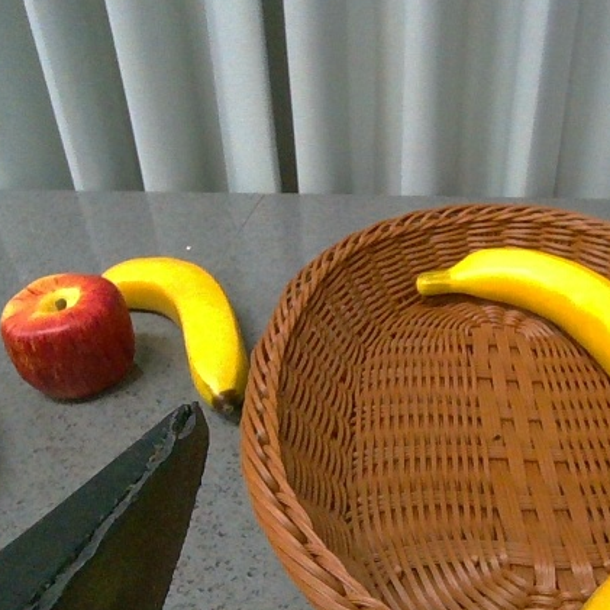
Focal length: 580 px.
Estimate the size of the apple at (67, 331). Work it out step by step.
Real size ≈ 7.6 cm
Opposite edges: (46, 277), (93, 394)
Size in pixels = √((93 − 46)² + (394 − 277)²) = 126 px
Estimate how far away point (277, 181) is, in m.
0.64
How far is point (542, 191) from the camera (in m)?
0.65
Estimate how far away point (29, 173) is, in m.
0.65
